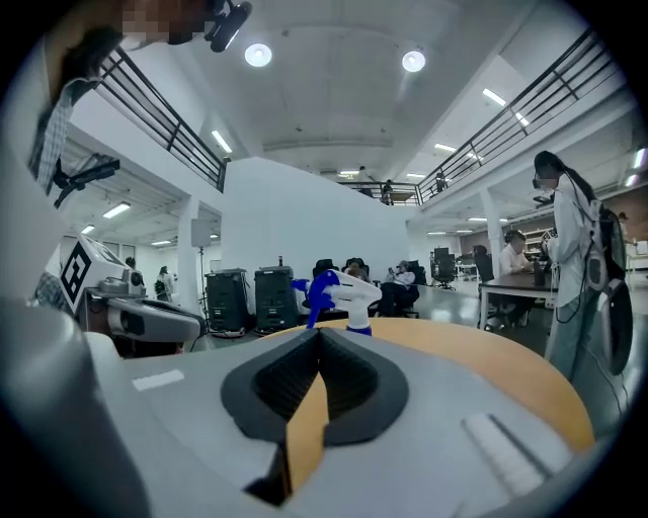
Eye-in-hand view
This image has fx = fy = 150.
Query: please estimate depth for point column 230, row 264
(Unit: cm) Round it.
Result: Maybe 237 cm.
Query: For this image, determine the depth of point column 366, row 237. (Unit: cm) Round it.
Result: The depth is 253 cm.
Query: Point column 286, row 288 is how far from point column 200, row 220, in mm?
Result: Estimated: 1343 mm.
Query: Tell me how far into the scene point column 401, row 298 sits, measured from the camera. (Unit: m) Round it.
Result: I'd say 1.99 m.
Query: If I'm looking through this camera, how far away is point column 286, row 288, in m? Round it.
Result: About 1.86 m.
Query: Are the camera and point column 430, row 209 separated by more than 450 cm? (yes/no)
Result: No.
